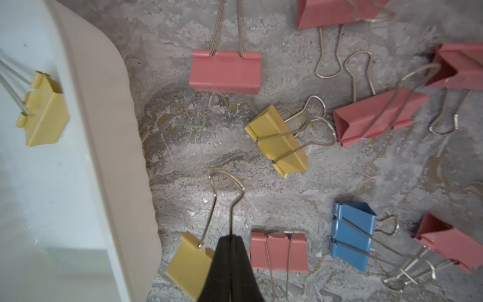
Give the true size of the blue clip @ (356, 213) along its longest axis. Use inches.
2.1in
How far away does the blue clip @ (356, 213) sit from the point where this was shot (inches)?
5.5in
